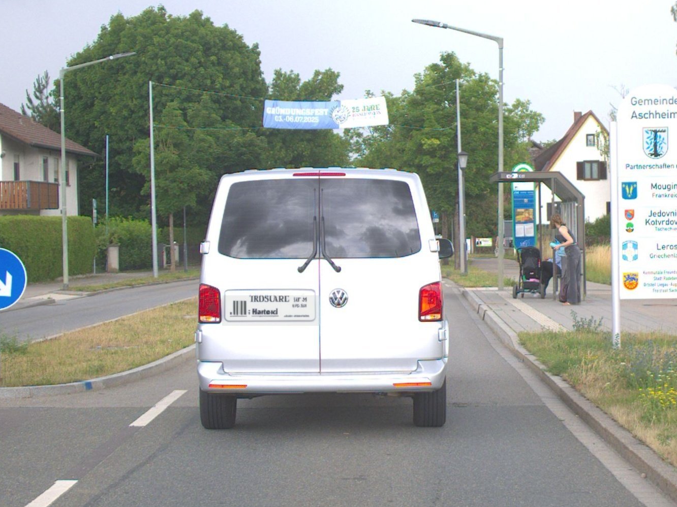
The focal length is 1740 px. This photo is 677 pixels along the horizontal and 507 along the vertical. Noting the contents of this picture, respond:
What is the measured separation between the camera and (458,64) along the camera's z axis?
66350mm

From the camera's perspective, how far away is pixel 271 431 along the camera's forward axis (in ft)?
41.0

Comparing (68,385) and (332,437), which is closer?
(332,437)

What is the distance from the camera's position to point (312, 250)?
12.1 metres

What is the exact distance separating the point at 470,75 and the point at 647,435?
54.8 m

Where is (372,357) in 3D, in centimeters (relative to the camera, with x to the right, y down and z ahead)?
(24, 72, 1214)

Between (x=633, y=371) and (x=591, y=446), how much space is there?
3.48 metres

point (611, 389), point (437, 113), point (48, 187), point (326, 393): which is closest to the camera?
point (326, 393)

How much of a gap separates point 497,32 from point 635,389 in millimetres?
27462

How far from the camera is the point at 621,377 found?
1534cm

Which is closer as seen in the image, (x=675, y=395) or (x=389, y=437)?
(x=389, y=437)

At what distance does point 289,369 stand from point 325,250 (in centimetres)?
86

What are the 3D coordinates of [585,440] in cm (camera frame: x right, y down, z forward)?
(176, 133, 1235)

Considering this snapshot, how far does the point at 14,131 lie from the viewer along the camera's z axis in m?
75.9

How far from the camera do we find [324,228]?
40.1 ft

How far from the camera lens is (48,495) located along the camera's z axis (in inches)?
391

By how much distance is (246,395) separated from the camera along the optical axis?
12150 millimetres

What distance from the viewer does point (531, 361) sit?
19.7 m

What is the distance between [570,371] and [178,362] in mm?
4341

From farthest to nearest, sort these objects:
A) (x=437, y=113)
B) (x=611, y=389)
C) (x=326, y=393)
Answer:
(x=437, y=113) > (x=611, y=389) > (x=326, y=393)

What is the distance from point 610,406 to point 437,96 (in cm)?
5312

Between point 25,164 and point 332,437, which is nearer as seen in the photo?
point 332,437

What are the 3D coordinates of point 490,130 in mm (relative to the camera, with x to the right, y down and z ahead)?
(5774, -4665, 65939)
